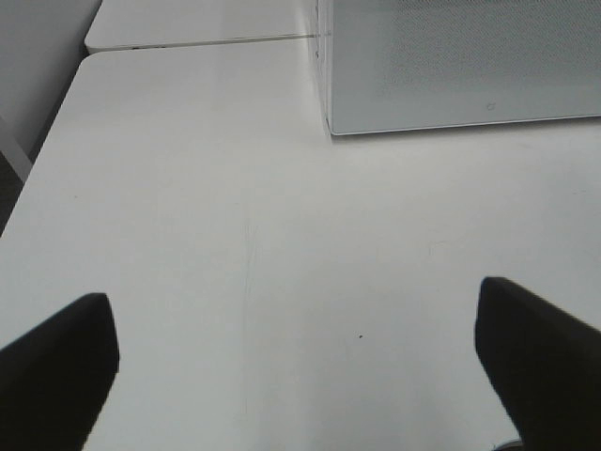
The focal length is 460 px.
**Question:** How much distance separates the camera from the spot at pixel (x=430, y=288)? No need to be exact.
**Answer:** 402mm.

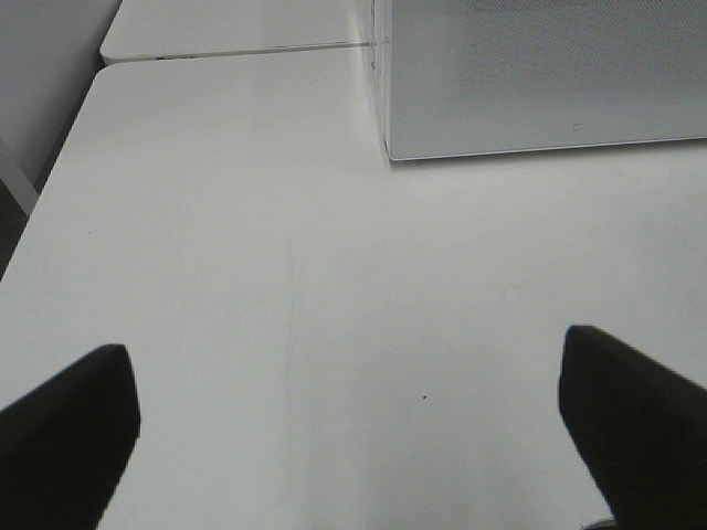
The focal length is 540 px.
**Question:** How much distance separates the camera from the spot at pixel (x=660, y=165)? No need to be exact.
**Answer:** 533mm.

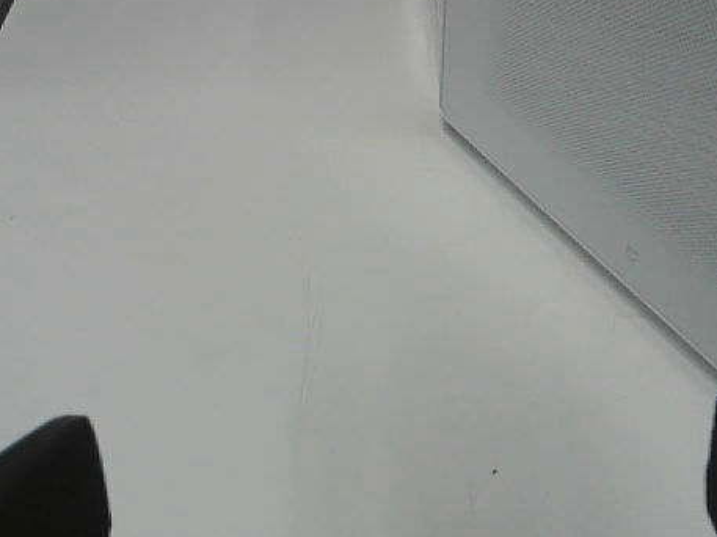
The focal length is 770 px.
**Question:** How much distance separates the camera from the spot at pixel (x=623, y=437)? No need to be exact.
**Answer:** 376mm.

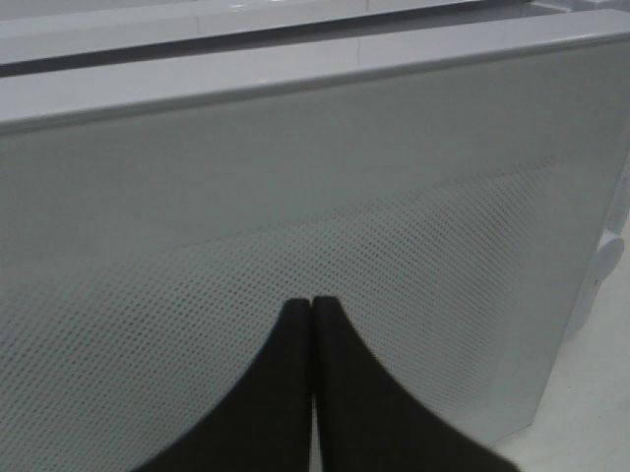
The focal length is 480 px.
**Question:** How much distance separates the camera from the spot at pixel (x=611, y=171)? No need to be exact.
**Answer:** 211mm.

